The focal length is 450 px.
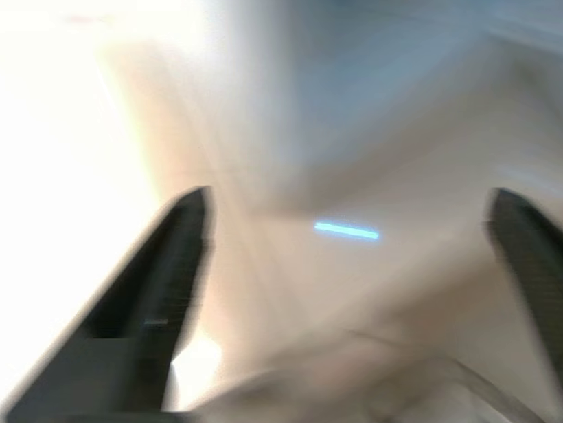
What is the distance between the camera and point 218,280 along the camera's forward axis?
1.356ft

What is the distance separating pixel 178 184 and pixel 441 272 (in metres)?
0.286

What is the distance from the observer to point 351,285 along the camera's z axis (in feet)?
1.297

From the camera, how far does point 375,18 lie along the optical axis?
1.708 feet

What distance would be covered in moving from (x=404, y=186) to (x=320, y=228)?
0.310 feet

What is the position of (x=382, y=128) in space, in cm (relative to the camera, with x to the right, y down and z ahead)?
(10.7, -8.7, 46.8)

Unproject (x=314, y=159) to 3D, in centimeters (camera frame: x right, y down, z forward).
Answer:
(3.5, -5.4, 46.7)

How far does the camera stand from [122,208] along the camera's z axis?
18.65 inches

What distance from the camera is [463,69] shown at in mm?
482

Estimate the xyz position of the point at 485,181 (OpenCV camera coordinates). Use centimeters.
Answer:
(20.2, -3.0, 42.8)

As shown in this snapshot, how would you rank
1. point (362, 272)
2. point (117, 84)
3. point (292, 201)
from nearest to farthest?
point (362, 272) → point (292, 201) → point (117, 84)

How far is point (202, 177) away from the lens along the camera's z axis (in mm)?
486

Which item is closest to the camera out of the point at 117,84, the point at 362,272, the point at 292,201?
the point at 362,272

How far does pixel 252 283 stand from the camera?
0.407 metres

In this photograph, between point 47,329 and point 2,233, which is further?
point 2,233

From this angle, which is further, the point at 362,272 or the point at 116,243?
the point at 116,243

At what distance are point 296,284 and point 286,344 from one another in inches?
2.18

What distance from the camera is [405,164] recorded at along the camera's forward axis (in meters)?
0.446

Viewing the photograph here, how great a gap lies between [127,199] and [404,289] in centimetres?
29.7

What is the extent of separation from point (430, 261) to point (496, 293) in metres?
0.063

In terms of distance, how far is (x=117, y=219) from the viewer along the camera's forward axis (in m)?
0.468

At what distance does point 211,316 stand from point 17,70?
0.464 meters

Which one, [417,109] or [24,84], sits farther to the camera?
[24,84]
